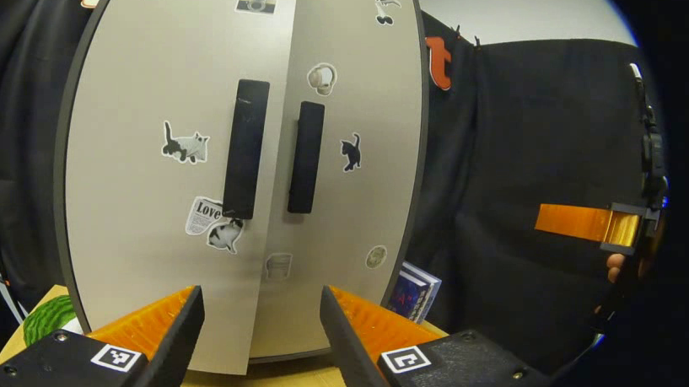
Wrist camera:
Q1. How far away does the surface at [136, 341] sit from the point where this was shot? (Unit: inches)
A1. Relative to the camera, the surface at [136, 341] sits at a depth of 2.6 inches.

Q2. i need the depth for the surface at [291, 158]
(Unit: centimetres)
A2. The camera sees the surface at [291, 158] at a depth of 29.6 centimetres.

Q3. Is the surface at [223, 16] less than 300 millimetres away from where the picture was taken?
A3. Yep.

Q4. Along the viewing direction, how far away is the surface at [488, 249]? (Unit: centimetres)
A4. The estimated depth of the surface at [488, 249] from the camera is 86.1 centimetres.

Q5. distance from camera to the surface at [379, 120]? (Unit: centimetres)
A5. The z-distance from the camera to the surface at [379, 120] is 34.4 centimetres.

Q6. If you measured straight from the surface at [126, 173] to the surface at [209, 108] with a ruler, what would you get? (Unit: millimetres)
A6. The surface at [209, 108] lies at a distance from the surface at [126, 173] of about 109 millimetres.

